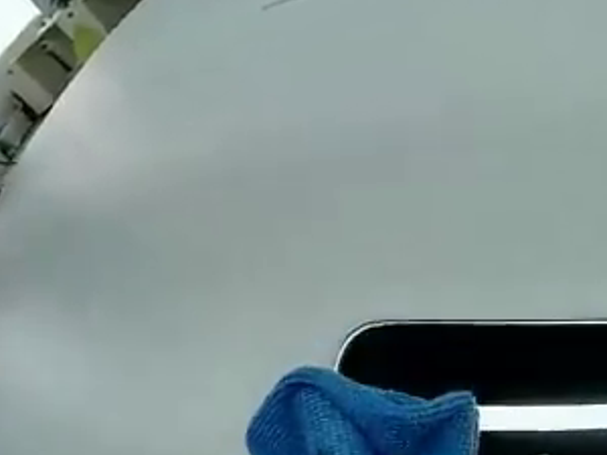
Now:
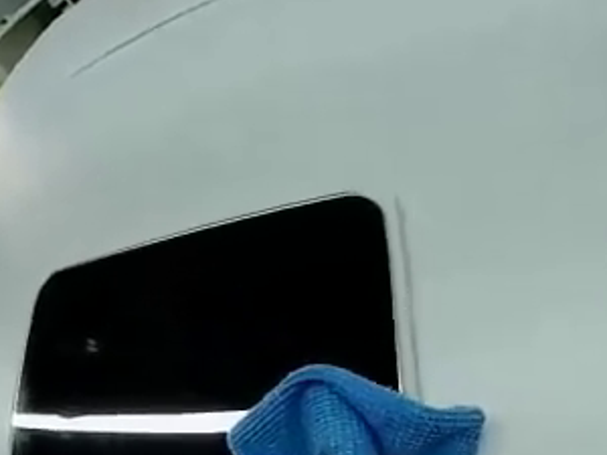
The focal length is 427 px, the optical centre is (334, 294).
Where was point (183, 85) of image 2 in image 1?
[528, 61]
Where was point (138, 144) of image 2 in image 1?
[492, 129]
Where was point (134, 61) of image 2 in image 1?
[387, 6]
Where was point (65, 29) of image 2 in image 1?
out of view
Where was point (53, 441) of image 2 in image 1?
out of view
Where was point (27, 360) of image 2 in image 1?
out of view
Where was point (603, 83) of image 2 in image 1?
out of view
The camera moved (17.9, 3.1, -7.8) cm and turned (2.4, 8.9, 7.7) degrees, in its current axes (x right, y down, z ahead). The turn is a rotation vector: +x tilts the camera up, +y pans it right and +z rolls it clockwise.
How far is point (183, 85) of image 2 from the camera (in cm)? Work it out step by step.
In image 1: (528, 61)
Lens distortion: too large to triangulate
Depth: about 29.3 cm
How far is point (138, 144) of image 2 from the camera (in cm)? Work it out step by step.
In image 1: (492, 129)
Lens distortion: too large to triangulate
Depth: about 27.5 cm
